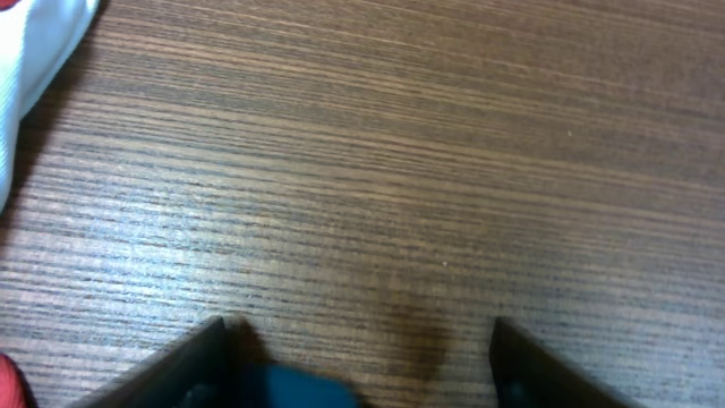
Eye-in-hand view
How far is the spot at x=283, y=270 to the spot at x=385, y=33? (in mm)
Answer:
90 mm.
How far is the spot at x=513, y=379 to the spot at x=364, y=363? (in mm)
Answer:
41 mm.
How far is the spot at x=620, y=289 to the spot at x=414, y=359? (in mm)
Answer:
72 mm.
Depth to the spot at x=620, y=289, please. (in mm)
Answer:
118 mm.
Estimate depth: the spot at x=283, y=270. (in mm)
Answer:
108 mm.
